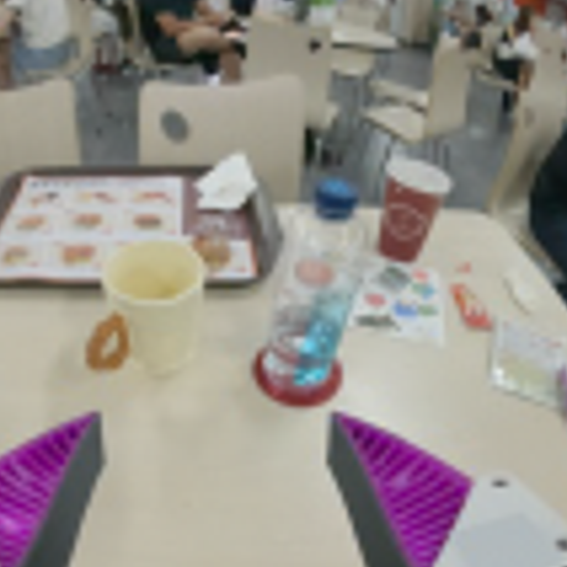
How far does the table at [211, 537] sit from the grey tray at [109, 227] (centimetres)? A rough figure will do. 43
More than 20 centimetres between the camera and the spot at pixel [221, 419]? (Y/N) Y
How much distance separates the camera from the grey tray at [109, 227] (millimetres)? 599
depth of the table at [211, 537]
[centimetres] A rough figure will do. 32
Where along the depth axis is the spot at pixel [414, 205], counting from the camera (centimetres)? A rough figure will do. 57
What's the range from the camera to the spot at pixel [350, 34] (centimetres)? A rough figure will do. 216
